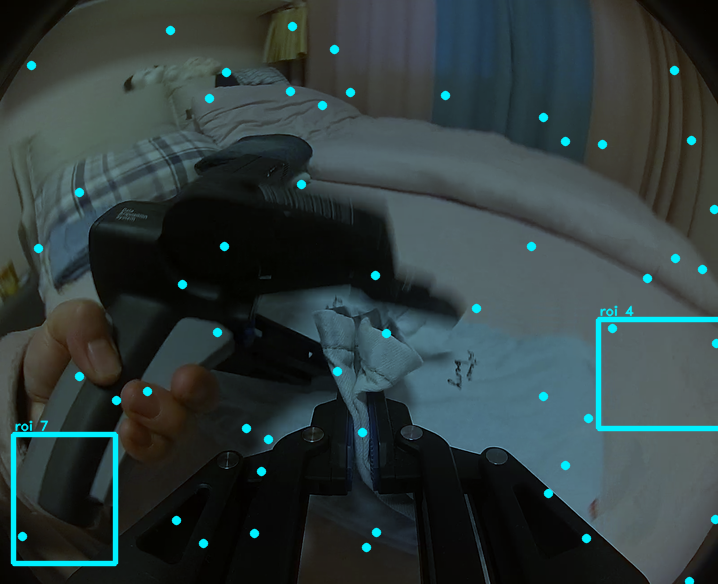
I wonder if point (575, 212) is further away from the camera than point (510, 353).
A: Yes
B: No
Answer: A: Yes
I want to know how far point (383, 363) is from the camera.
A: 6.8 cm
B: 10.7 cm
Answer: B: 10.7 cm
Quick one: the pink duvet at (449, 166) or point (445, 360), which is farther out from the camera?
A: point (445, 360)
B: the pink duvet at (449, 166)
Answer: B: the pink duvet at (449, 166)
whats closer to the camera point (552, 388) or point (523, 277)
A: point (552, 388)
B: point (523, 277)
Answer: A: point (552, 388)
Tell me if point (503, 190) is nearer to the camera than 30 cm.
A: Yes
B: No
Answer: B: No
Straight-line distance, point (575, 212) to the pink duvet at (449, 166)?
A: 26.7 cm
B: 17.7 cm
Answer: A: 26.7 cm
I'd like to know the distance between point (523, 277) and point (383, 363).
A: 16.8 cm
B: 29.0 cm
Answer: B: 29.0 cm
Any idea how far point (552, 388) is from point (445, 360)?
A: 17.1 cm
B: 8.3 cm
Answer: B: 8.3 cm
